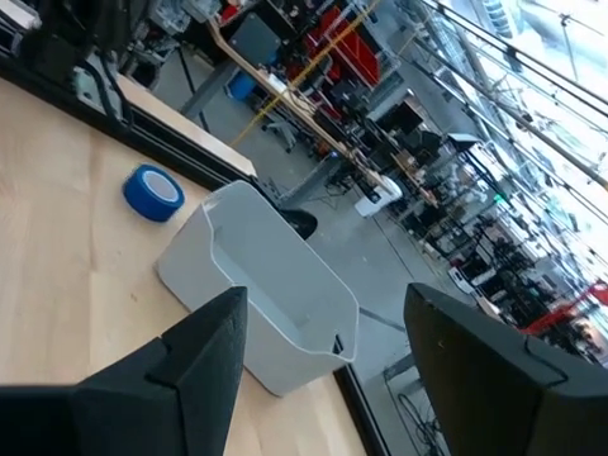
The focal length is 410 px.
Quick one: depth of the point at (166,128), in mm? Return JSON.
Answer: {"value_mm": 543}
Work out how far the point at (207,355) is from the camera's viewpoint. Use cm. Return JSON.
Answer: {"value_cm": 6.9}
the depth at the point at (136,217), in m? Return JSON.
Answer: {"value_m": 0.400}
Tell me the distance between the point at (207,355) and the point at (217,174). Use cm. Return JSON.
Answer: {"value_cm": 53.0}
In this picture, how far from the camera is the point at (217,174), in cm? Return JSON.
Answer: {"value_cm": 57.9}
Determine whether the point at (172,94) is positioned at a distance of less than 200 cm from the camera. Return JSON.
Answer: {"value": false}
